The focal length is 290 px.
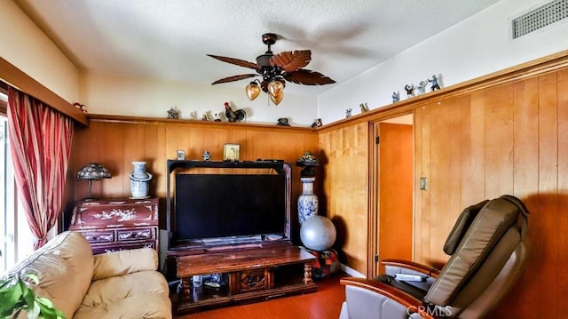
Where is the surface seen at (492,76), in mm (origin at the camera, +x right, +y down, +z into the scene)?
(1510, -599, 2105)

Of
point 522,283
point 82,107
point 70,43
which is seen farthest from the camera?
point 82,107

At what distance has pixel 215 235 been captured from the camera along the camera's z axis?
3.69m

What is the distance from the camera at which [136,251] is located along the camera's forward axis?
2746 millimetres

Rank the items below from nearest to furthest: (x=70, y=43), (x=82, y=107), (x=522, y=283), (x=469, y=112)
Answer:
(x=522, y=283) → (x=469, y=112) → (x=70, y=43) → (x=82, y=107)

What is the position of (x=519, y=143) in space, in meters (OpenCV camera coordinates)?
(1.61, -0.11, 1.99)

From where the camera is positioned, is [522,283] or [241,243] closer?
[522,283]

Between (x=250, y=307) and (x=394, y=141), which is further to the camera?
(x=394, y=141)

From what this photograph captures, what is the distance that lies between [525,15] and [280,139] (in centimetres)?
307

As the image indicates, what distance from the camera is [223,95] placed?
4.20 m

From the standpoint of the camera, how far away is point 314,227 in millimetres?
3684

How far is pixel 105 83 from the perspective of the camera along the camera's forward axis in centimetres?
371

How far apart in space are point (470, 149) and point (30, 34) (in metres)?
3.62

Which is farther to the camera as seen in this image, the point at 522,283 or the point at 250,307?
the point at 250,307

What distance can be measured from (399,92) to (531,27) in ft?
4.02

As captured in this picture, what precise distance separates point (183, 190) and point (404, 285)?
2.61m

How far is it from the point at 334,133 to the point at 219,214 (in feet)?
6.44

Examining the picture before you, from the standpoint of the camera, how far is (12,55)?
79.6 inches

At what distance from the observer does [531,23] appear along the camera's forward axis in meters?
1.94

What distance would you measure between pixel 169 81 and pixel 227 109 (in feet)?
2.84

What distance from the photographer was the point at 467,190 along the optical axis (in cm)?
234

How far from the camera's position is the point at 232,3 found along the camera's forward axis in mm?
2123

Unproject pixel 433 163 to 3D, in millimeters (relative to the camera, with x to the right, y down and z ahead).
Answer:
(1362, 32, 2643)
